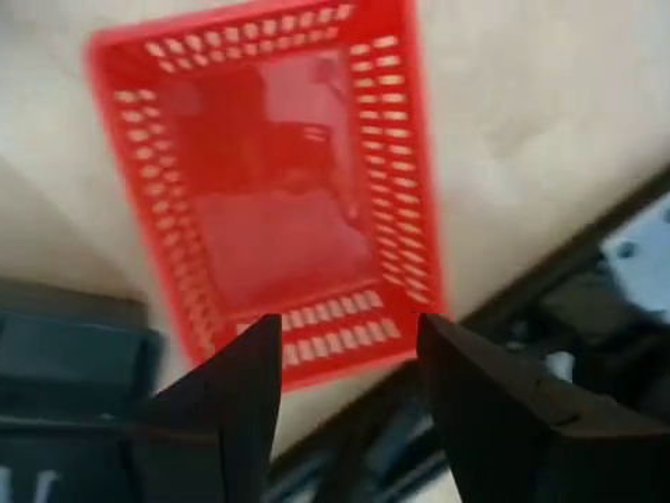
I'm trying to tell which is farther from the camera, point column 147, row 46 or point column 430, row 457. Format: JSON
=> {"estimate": "point column 430, row 457"}
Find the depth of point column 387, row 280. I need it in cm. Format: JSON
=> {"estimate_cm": 25}
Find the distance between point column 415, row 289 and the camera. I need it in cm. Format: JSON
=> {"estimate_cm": 22}
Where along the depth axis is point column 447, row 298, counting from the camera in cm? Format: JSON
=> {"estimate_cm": 27}
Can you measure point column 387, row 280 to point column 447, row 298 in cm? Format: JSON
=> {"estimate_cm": 5}
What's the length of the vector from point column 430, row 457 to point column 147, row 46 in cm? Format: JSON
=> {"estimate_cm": 28}
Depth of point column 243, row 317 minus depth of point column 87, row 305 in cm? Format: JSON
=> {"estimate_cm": 4}
